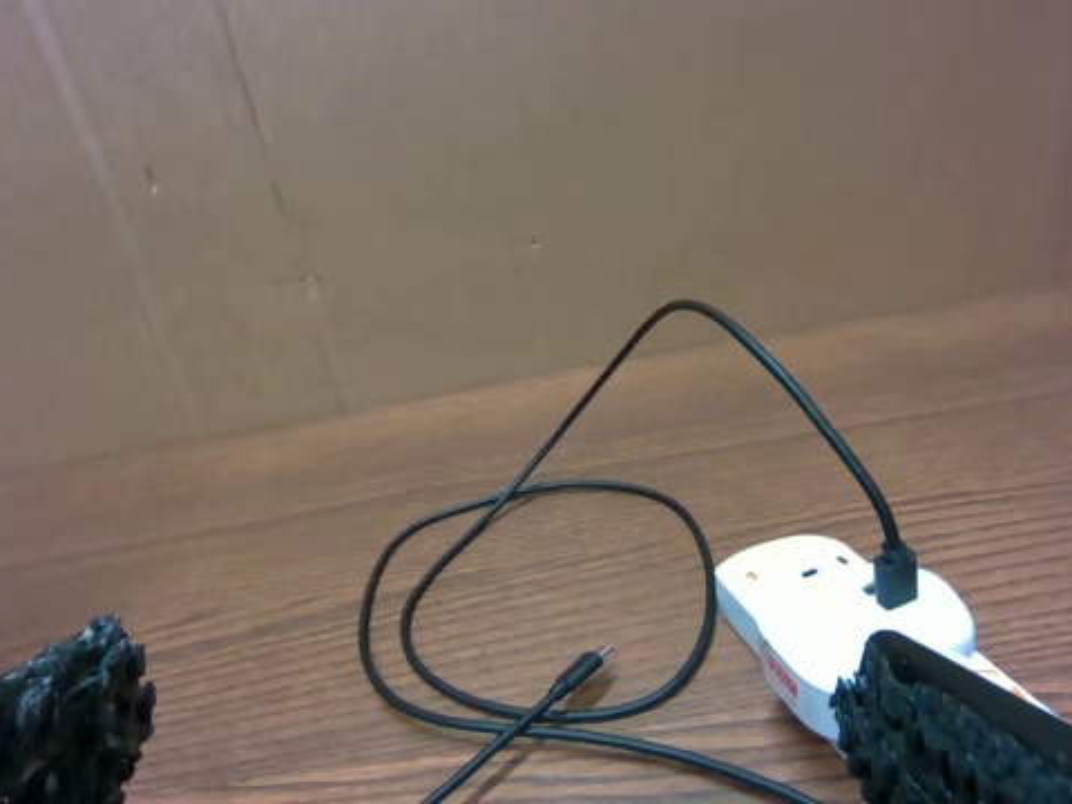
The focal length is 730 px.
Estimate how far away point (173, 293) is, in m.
0.616
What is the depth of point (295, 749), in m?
0.322
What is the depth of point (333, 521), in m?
0.488
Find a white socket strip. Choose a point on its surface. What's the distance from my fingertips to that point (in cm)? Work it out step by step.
Where the fingertips would meet: at (505, 665), depth: about 9.5 cm
White socket strip: at (793, 608), depth: about 27.0 cm
Forward = object depth - fingertip depth = 27.0 - 9.5 = 17.5 cm
Right of the fingertips: about 10.7 cm
Down from the fingertips: about 4.4 cm
Distance = sqrt(forward^2 + right^2 + down^2) = sqrt(17.5^2 + 10.7^2 + 4.4^2) = 21.0 cm
